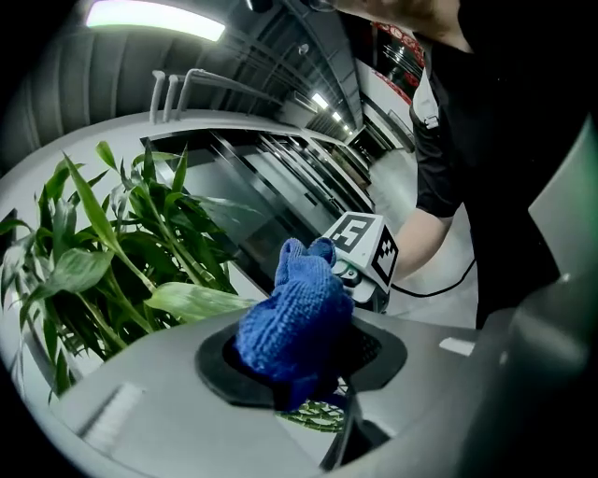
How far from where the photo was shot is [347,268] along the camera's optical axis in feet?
0.479

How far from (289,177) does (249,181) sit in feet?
2.120

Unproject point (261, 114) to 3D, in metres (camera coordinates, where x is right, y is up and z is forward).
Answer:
(-0.705, 2.415, 2.231)

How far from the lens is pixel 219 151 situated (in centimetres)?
119.9

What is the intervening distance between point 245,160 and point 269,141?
830 mm

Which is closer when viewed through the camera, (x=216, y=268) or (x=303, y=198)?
(x=216, y=268)

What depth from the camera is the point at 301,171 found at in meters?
1.859

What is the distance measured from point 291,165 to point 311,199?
22.00 inches

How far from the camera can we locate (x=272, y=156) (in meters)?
1.797

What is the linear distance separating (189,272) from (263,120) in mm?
3037

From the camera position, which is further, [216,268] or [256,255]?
[256,255]

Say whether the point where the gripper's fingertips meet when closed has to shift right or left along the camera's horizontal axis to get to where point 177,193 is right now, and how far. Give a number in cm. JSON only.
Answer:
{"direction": "left", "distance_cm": 26.3}

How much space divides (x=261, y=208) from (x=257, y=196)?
5.67 inches

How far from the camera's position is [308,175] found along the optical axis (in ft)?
6.304

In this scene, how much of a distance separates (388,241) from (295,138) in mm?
3377

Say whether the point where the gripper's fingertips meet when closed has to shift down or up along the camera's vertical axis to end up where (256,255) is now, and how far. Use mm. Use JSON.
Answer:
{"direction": "down", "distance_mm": 78}

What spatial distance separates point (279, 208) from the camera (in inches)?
51.21

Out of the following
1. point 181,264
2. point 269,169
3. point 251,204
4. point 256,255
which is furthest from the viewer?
point 269,169

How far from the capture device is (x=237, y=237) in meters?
0.918

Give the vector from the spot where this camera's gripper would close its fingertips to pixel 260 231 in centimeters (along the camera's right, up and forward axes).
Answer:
(-29.2, 8.6, 96.2)

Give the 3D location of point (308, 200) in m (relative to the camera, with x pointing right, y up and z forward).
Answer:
(0.151, 0.456, 1.747)

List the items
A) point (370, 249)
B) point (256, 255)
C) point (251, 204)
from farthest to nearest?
point (251, 204)
point (256, 255)
point (370, 249)

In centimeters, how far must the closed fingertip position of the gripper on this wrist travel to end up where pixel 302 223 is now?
121.0

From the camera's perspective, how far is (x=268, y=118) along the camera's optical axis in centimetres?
245.9

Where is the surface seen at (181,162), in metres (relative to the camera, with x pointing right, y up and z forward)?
(-0.323, 0.207, 0.305)

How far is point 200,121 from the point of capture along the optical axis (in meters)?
1.159

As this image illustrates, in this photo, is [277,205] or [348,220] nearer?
[348,220]
